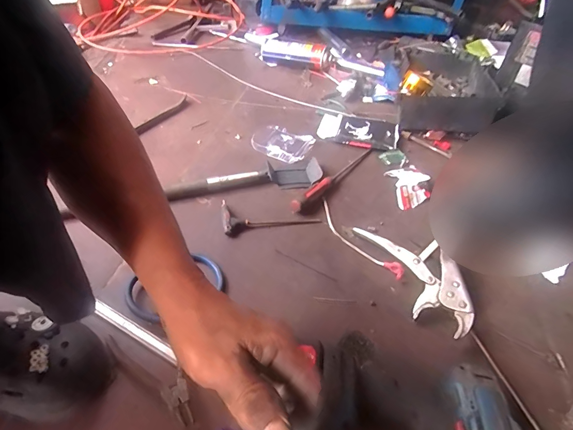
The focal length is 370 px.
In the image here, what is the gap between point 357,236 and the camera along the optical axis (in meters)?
0.613

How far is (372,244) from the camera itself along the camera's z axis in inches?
23.35

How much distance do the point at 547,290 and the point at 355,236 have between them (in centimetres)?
28.8

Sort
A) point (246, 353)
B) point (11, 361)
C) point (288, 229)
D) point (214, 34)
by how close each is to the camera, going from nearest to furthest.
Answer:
1. point (246, 353)
2. point (11, 361)
3. point (288, 229)
4. point (214, 34)

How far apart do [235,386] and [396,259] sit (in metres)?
0.407

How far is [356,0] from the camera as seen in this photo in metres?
1.382

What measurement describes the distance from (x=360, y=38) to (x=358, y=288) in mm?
1139

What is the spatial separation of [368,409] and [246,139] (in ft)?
1.922

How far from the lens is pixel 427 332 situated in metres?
0.497

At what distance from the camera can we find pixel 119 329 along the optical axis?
45.5 cm

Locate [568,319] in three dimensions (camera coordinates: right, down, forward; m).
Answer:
(0.384, 0.143, 0.528)

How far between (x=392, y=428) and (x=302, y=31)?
4.191 ft

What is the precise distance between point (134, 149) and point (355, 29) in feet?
4.163

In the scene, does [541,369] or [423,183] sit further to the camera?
[423,183]

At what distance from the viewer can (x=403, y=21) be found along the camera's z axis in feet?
4.534

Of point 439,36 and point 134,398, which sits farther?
point 439,36

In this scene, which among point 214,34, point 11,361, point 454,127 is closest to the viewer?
point 11,361

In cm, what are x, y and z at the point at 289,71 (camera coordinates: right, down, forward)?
(0.6, -45.5, 116.0)

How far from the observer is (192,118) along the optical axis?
862mm

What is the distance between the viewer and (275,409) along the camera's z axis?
0.206 metres

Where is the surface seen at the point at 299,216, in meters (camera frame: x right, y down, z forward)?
(0.022, 0.002, 0.642)

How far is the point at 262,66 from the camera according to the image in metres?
1.212
